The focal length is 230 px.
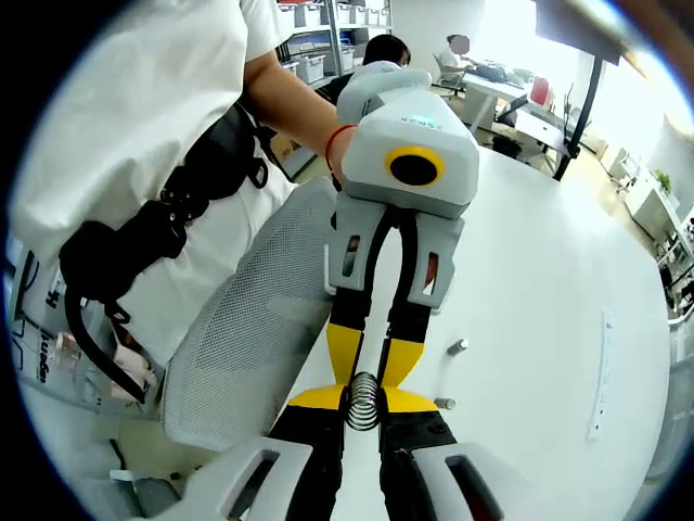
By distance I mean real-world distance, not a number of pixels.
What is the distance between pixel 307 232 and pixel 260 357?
19.9 cm

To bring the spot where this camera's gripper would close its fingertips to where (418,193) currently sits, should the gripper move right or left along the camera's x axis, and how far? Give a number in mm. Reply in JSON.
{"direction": "right", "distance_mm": 28}

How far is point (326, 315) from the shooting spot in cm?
40.0

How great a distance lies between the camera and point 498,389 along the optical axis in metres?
0.276

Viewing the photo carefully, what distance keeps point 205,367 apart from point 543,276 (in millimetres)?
591

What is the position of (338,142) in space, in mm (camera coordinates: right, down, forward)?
(-16, -115, 171)

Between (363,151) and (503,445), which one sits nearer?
(363,151)

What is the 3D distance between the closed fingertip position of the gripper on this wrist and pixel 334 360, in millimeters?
22

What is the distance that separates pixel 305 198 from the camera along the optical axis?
319 millimetres

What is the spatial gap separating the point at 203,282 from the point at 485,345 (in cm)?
38.2

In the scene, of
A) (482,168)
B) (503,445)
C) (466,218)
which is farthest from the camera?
(482,168)

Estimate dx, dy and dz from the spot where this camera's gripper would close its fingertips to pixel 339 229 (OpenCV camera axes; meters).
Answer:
(-0.015, -0.092, 0.013)

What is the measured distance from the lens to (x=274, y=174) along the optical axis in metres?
0.257

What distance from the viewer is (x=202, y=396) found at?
21.1cm

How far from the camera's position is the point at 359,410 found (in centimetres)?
9.5

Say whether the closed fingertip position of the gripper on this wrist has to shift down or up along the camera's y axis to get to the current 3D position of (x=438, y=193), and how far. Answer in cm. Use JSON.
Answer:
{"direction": "up", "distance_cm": 10.6}

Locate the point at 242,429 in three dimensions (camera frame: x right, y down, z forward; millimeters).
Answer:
(-168, 220, 252)

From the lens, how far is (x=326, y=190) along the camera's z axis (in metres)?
0.334

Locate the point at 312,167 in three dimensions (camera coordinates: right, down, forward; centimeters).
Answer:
(-38.3, -94.8, 178.1)

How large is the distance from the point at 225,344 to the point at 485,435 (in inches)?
15.41

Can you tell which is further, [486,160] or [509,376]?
[486,160]

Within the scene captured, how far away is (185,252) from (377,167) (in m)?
0.161

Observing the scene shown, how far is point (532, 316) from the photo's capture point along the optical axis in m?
0.321

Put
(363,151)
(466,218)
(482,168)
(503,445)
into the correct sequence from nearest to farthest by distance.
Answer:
(363,151), (503,445), (466,218), (482,168)

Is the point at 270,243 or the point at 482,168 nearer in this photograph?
the point at 270,243

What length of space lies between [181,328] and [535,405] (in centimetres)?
50.3

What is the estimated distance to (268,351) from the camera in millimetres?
312
